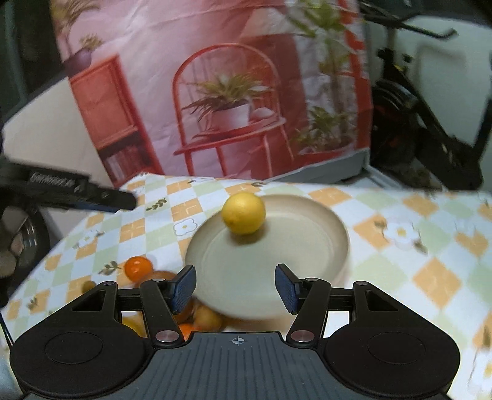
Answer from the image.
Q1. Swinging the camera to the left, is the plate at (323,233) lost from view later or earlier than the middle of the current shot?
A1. earlier

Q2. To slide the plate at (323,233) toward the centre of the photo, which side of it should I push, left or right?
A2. right

